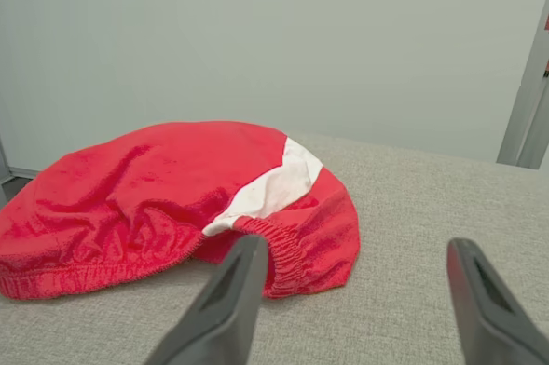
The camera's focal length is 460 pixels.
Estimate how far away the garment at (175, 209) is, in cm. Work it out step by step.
True size: about 21.7 cm
Opposite edges: (2, 210), (354, 209)
Size in pixels = sqrt((354 - 2)^2 + (210 - 209)^2) = 352 px
Depth = focal length * true size / size in pixels = 460 * 21.7 / 352 = 28.4 cm
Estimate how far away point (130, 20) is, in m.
0.724
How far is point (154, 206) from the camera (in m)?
0.277
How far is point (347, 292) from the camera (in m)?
0.271
